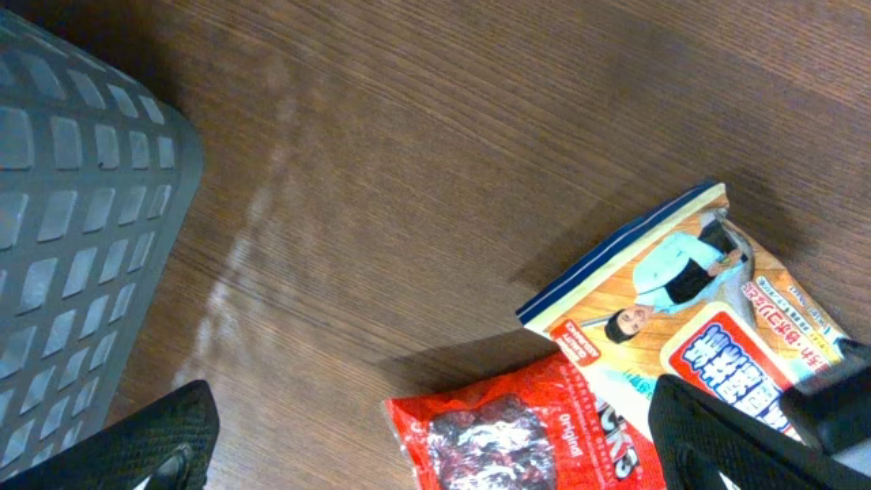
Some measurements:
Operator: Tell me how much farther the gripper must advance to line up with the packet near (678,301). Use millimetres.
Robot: 139
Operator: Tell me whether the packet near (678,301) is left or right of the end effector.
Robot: right
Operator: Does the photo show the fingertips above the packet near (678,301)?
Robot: no
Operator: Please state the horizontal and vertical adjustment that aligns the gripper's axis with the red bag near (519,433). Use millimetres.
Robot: right by 52, then down by 156
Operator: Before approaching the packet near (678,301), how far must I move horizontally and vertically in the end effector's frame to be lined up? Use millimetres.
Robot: right by 136, then down by 65
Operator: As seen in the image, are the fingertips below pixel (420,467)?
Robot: no
